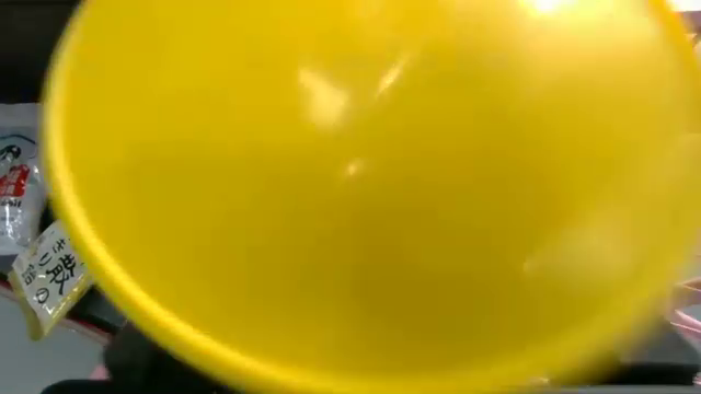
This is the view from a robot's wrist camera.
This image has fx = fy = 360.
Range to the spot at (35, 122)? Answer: approx. 20.3 in
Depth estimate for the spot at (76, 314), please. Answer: approx. 15.8 in
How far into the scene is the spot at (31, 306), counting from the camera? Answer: approx. 15.6 in
